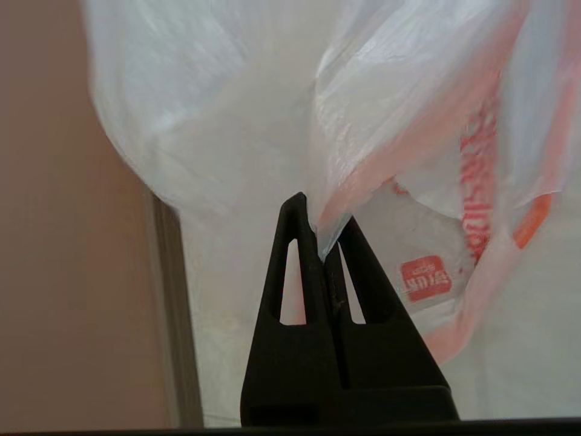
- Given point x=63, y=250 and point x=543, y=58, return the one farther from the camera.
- point x=63, y=250
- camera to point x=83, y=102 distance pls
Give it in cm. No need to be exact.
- 38 cm
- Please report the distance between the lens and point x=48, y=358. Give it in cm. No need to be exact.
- 33 cm
